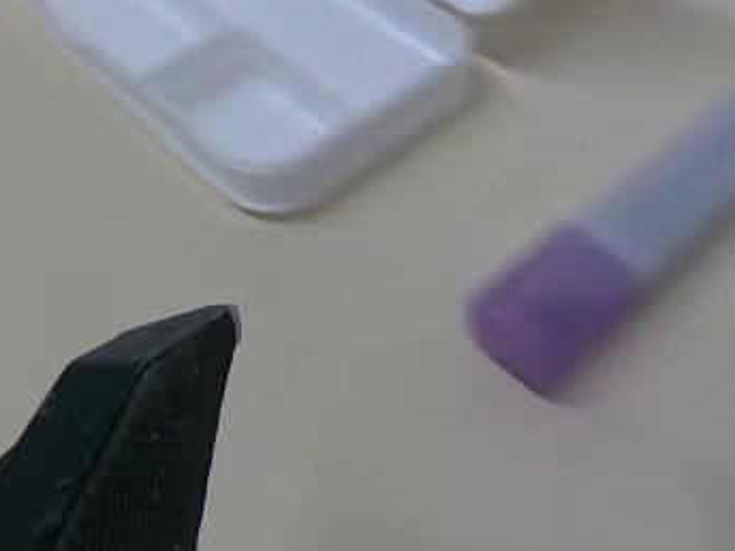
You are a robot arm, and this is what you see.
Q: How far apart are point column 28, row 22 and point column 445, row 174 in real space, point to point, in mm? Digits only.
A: 164
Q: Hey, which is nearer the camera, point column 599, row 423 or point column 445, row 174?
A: point column 599, row 423
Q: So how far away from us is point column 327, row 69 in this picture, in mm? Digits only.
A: 259
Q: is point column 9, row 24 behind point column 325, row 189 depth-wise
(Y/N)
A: Y
